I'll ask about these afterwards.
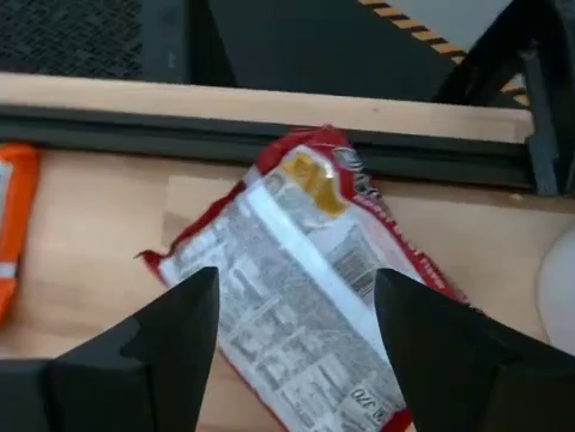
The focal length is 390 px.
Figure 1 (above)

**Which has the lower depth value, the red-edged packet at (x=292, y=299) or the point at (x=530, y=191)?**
red-edged packet at (x=292, y=299)

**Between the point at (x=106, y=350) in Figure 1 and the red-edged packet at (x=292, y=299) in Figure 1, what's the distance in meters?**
0.100

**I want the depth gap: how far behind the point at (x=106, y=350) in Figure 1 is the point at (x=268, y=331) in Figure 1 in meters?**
0.098

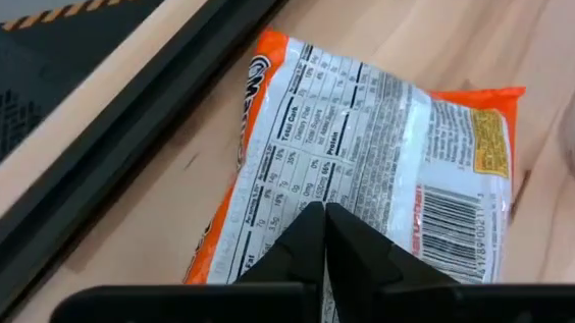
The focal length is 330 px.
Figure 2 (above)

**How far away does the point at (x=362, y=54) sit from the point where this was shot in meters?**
0.142

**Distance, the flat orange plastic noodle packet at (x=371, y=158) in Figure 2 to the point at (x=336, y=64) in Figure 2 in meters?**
0.038

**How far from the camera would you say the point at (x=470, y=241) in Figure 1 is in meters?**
0.194

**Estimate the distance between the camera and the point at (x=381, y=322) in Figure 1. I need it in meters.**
0.103

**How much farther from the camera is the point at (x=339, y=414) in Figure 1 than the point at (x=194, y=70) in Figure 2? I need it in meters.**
0.039

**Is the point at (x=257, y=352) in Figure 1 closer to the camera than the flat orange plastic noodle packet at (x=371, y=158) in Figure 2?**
no

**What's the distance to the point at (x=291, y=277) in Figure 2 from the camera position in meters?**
0.060

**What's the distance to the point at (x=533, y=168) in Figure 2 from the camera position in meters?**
0.140

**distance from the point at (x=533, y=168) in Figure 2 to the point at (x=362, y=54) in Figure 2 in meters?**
0.089

